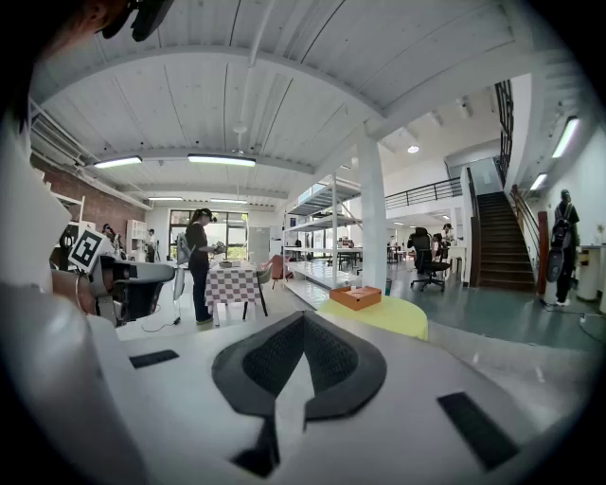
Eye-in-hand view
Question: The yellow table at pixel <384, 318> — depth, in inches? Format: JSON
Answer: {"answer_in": 25.6}

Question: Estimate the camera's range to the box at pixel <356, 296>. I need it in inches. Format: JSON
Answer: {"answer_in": 31.3}

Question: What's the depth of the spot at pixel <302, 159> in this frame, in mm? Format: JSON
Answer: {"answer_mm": 2902}

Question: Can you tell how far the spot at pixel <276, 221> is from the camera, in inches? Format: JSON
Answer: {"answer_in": 252.4}

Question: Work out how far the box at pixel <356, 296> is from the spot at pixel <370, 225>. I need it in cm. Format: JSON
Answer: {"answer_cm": 120.6}

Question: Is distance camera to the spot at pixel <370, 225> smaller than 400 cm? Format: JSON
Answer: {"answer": true}

